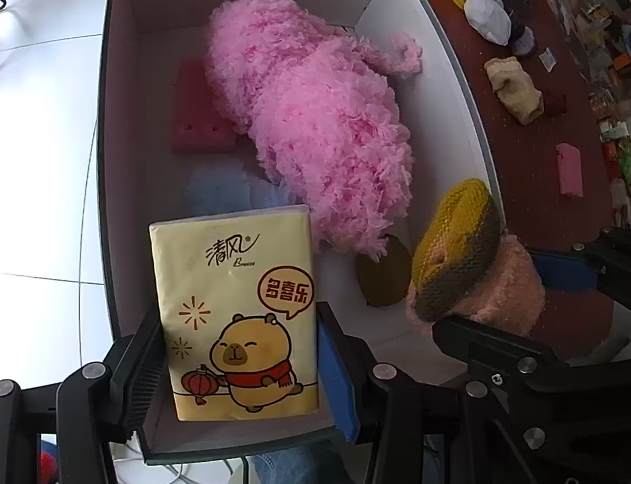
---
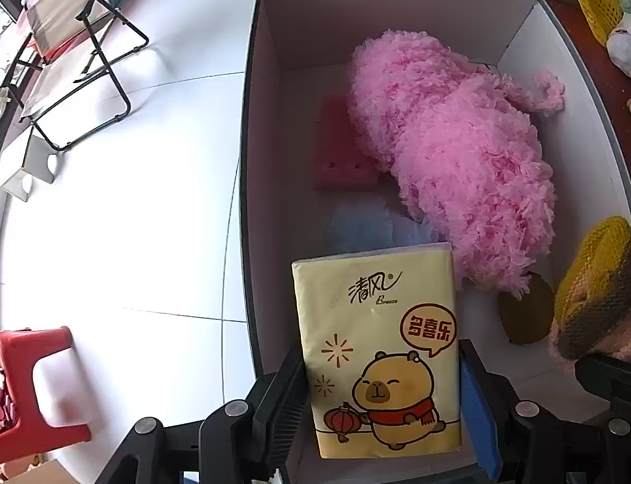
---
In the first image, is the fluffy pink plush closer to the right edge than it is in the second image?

no

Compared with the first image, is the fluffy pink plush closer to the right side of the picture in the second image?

yes

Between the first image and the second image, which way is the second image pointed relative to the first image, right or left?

left

